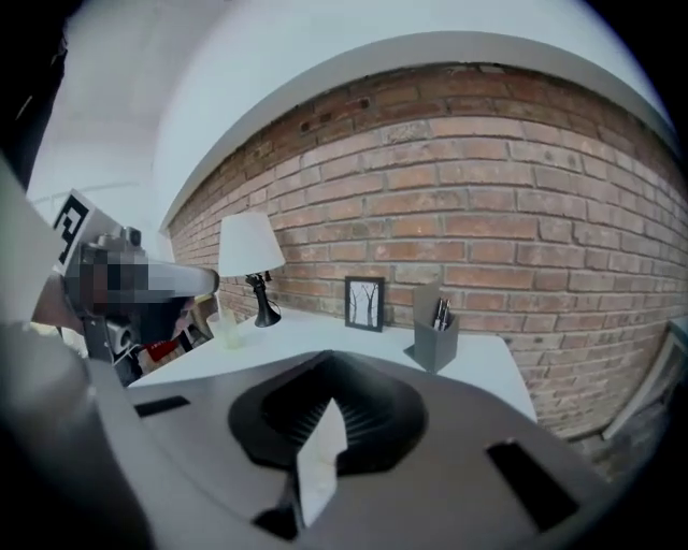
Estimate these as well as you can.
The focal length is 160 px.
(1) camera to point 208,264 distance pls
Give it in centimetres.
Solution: 90.9
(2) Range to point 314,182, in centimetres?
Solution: 43.7
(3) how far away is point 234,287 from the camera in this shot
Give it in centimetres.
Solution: 79.5
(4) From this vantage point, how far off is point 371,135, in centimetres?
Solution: 33.4
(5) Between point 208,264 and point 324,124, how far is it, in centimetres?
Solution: 106.8
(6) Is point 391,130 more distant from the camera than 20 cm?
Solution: yes
